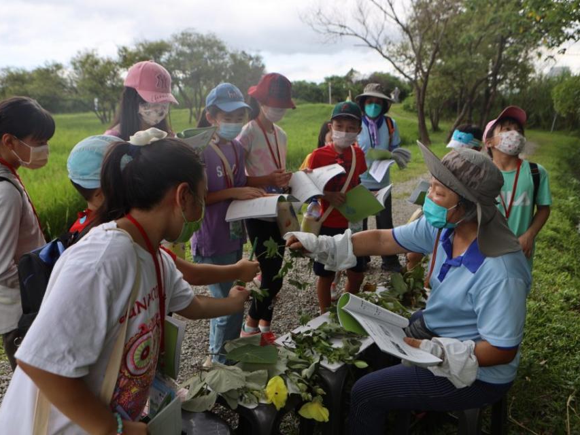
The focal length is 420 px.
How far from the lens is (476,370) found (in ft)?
5.24

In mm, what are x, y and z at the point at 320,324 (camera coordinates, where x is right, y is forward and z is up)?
(159, 2184, -559)

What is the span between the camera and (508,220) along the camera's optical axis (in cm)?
292

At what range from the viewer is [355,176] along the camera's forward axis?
3.38m

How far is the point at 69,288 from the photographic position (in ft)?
3.04

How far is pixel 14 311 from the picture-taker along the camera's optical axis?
193 centimetres

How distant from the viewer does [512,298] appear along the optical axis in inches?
61.8

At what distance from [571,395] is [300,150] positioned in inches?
415

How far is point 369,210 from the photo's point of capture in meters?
2.99

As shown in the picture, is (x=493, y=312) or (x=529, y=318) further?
(x=529, y=318)

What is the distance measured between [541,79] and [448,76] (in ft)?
43.8

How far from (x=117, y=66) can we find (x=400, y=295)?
25.1m

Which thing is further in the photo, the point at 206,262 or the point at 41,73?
the point at 41,73

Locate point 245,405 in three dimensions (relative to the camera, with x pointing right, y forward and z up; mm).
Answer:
(-173, 1598, -722)

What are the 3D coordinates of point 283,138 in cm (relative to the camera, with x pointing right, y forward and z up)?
(-5, 320, 61)

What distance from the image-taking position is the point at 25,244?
2.00m

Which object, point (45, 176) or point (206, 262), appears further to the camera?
point (45, 176)

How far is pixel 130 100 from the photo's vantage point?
253cm

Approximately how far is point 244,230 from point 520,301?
172cm

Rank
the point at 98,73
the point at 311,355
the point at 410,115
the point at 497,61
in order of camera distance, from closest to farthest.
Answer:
the point at 311,355 < the point at 497,61 < the point at 98,73 < the point at 410,115

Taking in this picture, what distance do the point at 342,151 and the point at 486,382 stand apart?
2.13 metres

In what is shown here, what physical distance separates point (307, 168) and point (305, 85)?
4004cm

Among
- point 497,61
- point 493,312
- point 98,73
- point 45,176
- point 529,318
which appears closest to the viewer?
point 493,312
